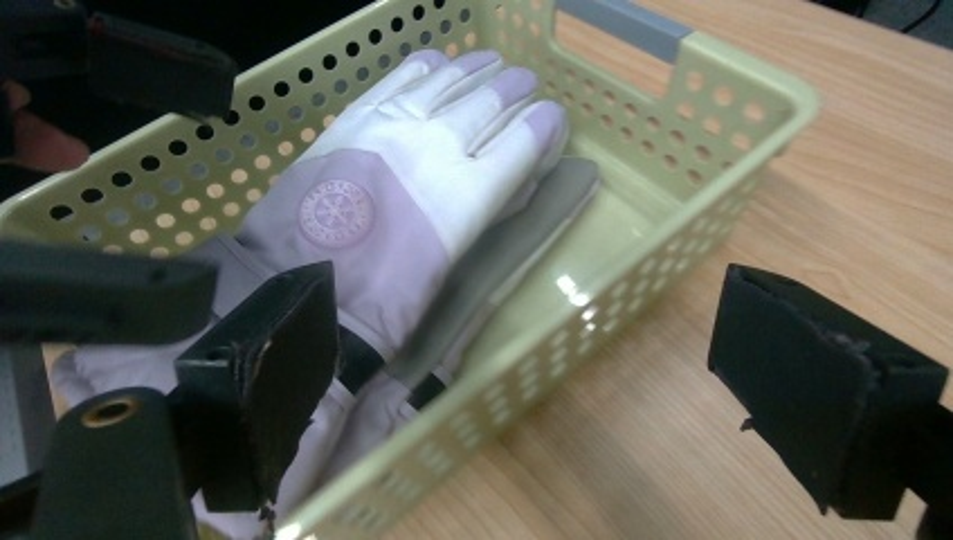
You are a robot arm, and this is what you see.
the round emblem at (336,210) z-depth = 19.4 cm
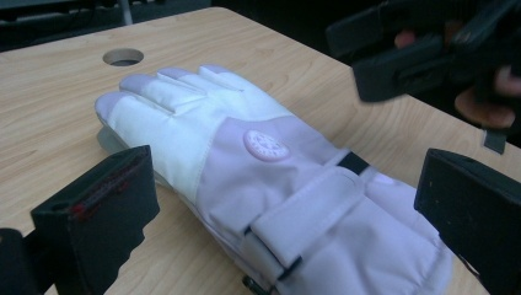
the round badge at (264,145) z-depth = 15.7 cm
